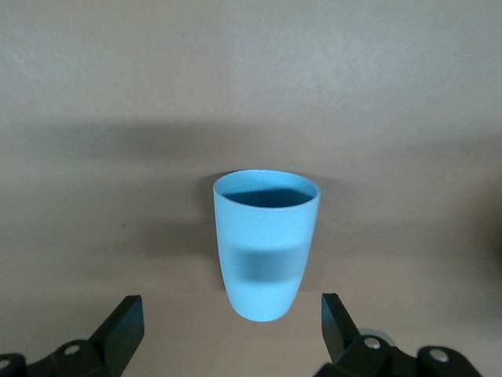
> How much is the width of the light-blue cup at 253,266?
7.0 cm
> Looking at this picture, how long is the light-blue cup at 253,266?
12.2 cm
> Where along the depth axis is the light-blue cup at 253,266, counting from the camera?
21.8 cm
